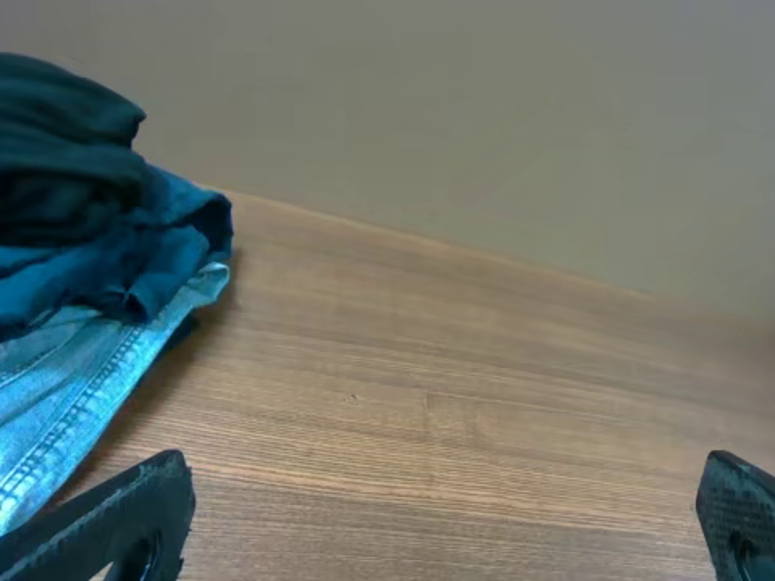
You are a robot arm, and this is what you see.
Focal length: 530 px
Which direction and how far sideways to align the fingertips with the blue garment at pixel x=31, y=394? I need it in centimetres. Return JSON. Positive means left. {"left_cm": 20.3}
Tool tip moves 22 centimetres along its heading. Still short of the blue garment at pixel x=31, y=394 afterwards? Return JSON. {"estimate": false}
